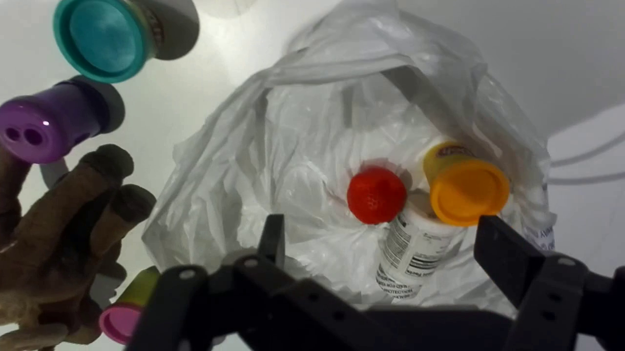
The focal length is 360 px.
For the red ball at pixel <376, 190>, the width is 4.4 cm.
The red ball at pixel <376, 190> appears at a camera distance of 26.6 cm.
